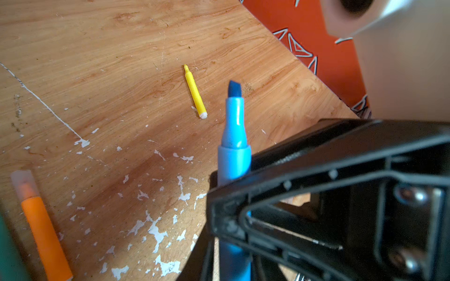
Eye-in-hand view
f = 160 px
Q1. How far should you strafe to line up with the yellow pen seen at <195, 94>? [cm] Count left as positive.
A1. 6.0

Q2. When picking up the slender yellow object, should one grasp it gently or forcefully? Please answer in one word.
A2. Gently

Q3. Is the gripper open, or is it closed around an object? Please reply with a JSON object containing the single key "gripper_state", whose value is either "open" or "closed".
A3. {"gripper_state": "closed"}

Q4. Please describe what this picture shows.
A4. The picture shows a black gripper holding a blue marker above a worn wood-patterned surface, on which a yellow marker and an orange marker are lying.

